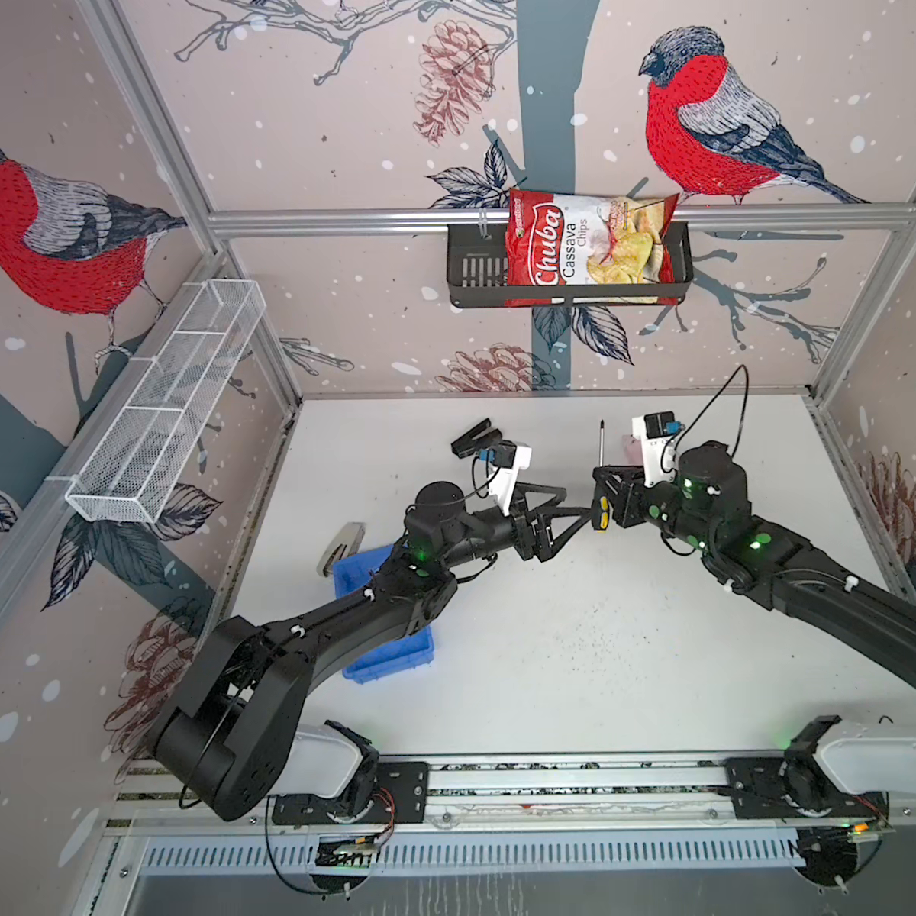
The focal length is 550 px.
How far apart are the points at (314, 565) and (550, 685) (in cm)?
44.2
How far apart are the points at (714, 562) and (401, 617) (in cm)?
34.4
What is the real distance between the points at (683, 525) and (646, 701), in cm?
34.8
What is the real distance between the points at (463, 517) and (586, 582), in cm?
39.7
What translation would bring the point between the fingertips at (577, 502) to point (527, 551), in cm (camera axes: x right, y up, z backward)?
-6.7, -5.4, 6.3
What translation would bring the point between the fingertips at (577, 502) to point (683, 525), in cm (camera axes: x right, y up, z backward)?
11.6, -1.6, 10.1
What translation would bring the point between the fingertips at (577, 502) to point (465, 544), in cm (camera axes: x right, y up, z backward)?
-14.4, -4.5, 6.6
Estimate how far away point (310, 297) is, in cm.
108.8
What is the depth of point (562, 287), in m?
0.904
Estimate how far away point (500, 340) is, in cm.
118.5
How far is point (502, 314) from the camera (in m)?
1.128
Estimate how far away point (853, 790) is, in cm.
61.1
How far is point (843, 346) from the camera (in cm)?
115.8
